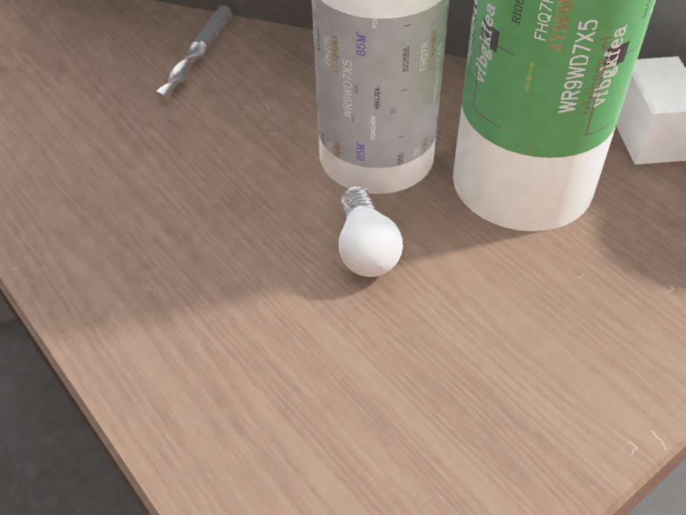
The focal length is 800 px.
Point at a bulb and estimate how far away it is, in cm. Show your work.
Location: (367, 236)
Endpoints: (341, 231), (399, 231)
Apparent span = 399 - 341 = 58 px
True span: about 2.2 cm
Distance from the camera = focal length * true span / apparent span = 800 * 2.2 / 58 = 30.3 cm
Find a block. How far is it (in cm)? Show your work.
Location: (655, 111)
Endpoints: (650, 59), (650, 162)
Apparent span = 162 - 59 = 103 px
True span: about 4.5 cm
Distance from the camera = focal length * true span / apparent span = 800 * 4.5 / 103 = 35.0 cm
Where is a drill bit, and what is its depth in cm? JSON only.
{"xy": [196, 51], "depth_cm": 39.9}
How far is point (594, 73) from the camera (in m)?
0.267
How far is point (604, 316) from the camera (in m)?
0.297
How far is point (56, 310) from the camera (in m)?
0.302
